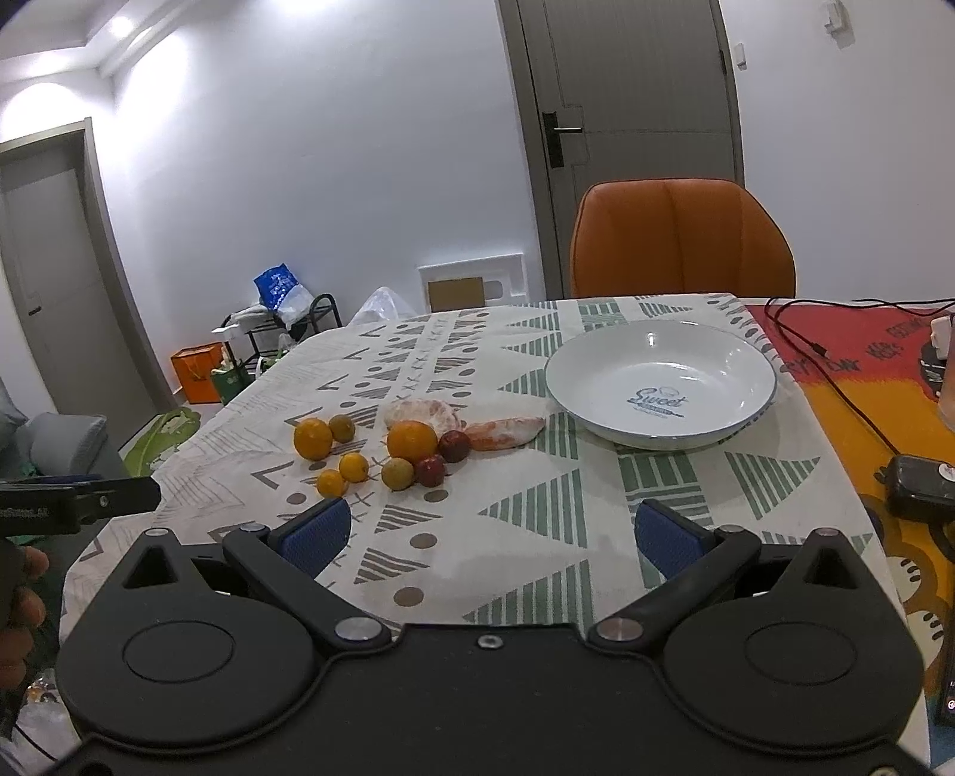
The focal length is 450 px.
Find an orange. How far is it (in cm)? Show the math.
Pixel: (412, 440)
Endpoints: (388, 434), (436, 448)
Apparent size = √((436 − 388)² + (448 − 434)²) = 50 px
Real size ≈ 4.1 cm
Depth = focal length × real size / apparent size = 450 × 4.1 / 50 = 36.9 cm
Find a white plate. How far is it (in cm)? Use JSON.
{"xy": [644, 384], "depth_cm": 40.4}
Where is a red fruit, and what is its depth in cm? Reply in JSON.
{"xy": [455, 443], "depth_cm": 35.5}
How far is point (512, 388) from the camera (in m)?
0.44
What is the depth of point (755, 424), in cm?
32.7
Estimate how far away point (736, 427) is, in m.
0.28
